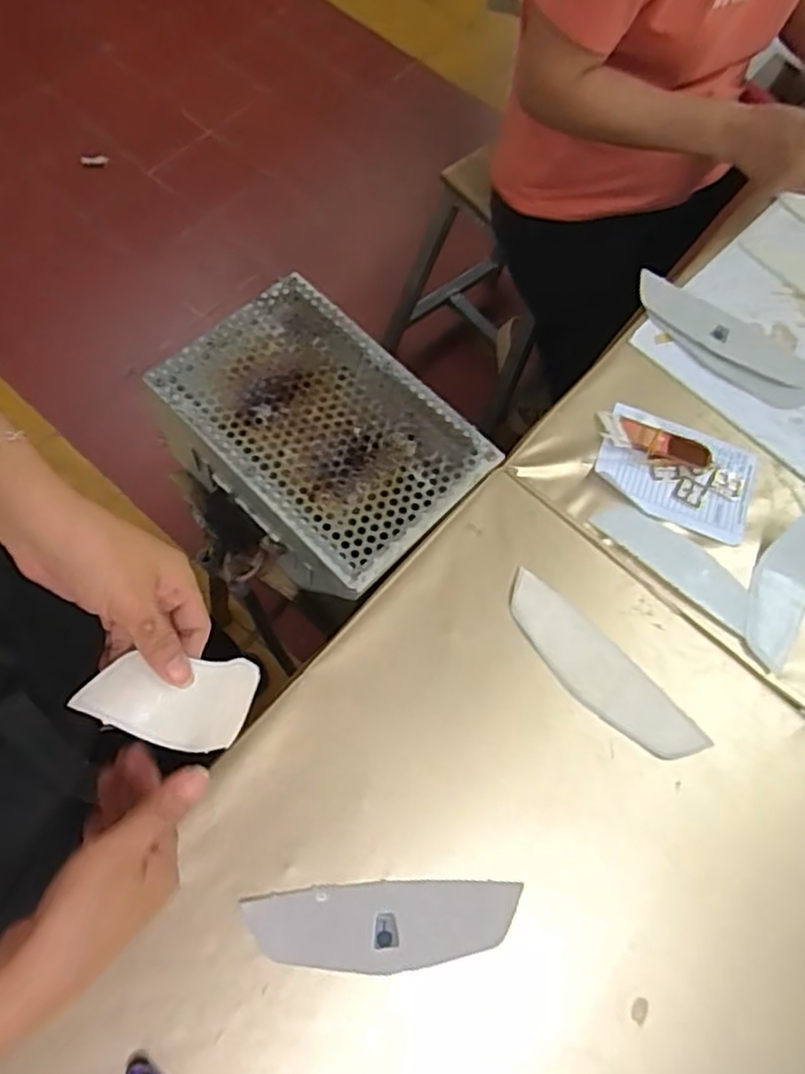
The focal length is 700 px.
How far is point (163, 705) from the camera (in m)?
0.390
